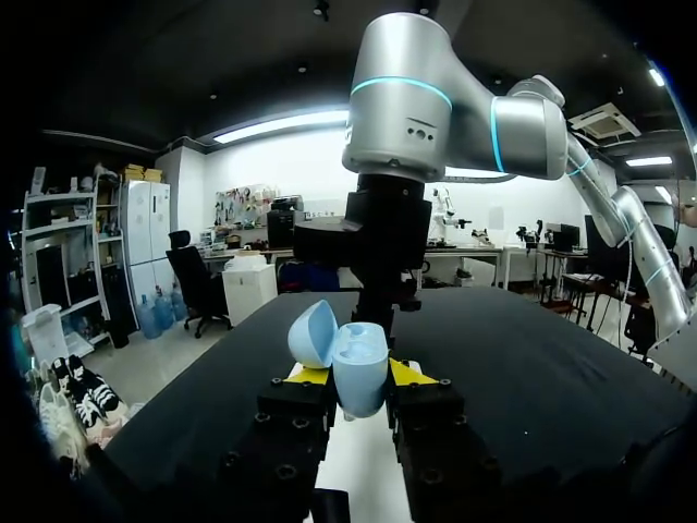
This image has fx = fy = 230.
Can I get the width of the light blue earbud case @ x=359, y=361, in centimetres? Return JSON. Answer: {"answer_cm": 2.3}
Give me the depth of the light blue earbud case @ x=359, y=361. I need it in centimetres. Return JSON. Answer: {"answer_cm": 9.3}
